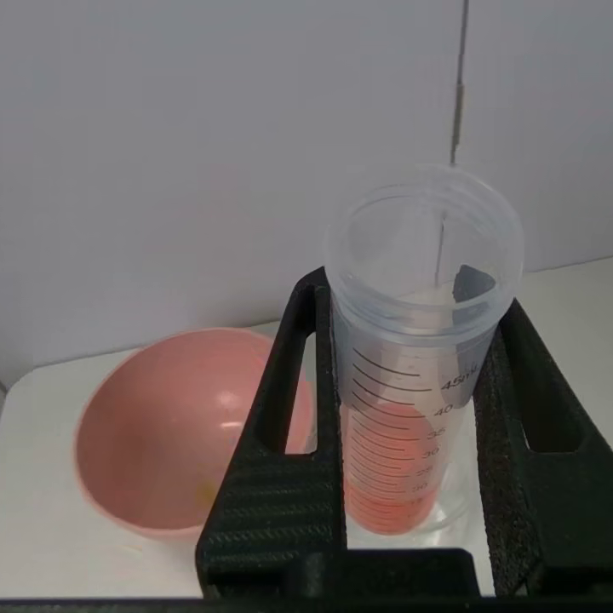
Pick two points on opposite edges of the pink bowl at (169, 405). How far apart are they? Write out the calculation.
Actual size ≈ 13.7 cm
Edge pixels: (121, 525), (198, 331)
Apparent size = √((198 - 121)² + (525 - 331)²) = 209 px
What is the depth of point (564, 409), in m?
0.09
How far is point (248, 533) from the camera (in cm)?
6.8
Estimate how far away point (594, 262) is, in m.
0.54
